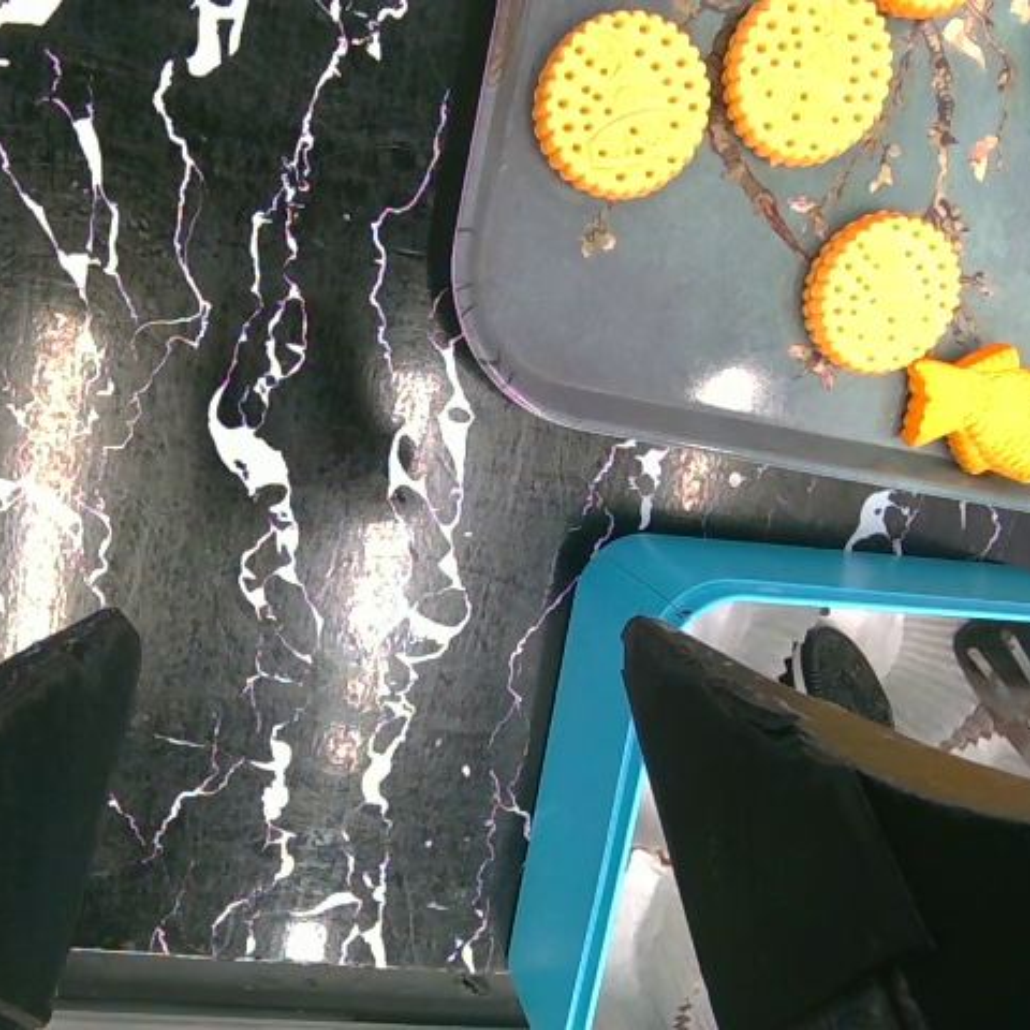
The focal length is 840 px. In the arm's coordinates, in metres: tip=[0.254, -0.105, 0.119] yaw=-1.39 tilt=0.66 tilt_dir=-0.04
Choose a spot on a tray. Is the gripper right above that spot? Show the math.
Tray: at (657, 337)
Spot straight below the gripper: (326, 505)
Offset right in the picture ~ 0.100 m
Offset up in the picture ~ 0.051 m
Picture right, in the arm's axes = (cos(yaw), sin(yaw)) = (cos(-1.39), sin(-1.39)) = (0.180, -0.984)
Picture up, in the arm's axes = (-sin(yaw), cos(yaw)) = (0.984, 0.180)
Move = offset right * picture right + offset up * picture up = 0.100 * (0.180, -0.984) + 0.051 * (0.984, 0.180) = (0.068, -0.089) m
New position = tip + move = (0.254, -0.105) + (0.068, -0.089) = (0.322, -0.194) m
Length of the move = sqrt(0.068**2 + (-0.089)**2) = 0.112 m
Lined up (within 0.02 m)? 0.112 >= 0.02, so no
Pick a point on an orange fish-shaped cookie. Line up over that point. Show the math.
Orange fish-shaped cookie: at (1005, 417)
Spot straight below the gripper: (326, 505)
Offset right in the picture ~ 0.214 m
Offset up in the picture ~ 0.029 m
Picture right, in the arm's axes = (cos(yaw), sin(yaw)) = (cos(-1.39), sin(-1.39)) = (0.180, -0.984)
Picture up, in the arm's axes = (-sin(yaw), cos(yaw)) = (0.984, 0.180)
Move = offset right * picture right + offset up * picture up = 0.214 * (0.180, -0.984) + 0.029 * (0.984, 0.180) = (0.067, -0.205) m
New position = tip + move = (0.254, -0.105) + (0.067, -0.205) = (0.321, -0.310) m
Length of the move = sqrt(0.067**2 + (-0.205)**2) = 0.216 m
Already lined up (within 0.02 m)? 0.216 >= 0.02, so no
